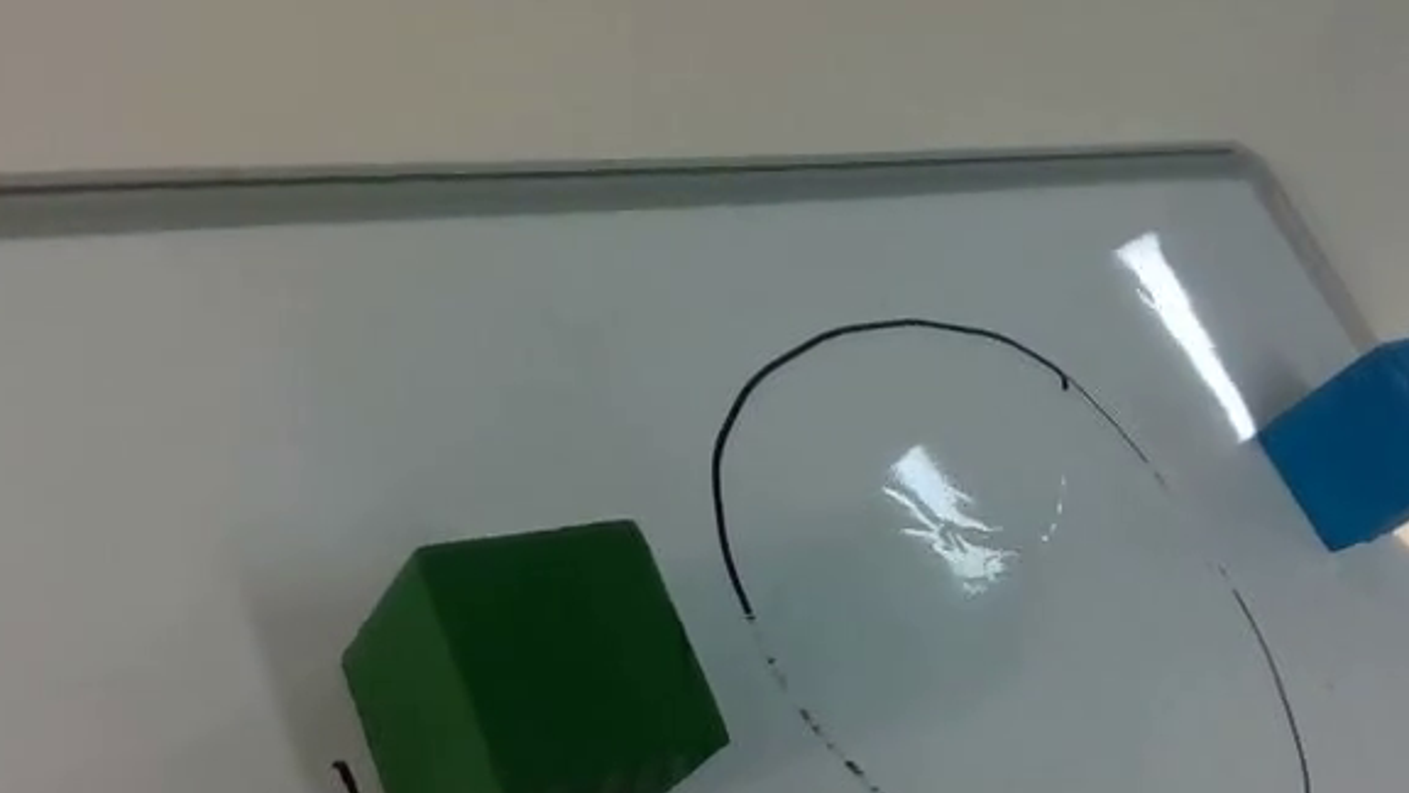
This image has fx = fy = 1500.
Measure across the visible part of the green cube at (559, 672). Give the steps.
Real span ≈ 6.6 cm
Edges: (368, 736), (684, 632)
Apparent span = √((684 - 368)² + (736 - 632)²) = 333 px
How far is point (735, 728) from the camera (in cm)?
35.1
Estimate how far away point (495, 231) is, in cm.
39.0
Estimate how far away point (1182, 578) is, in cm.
45.5
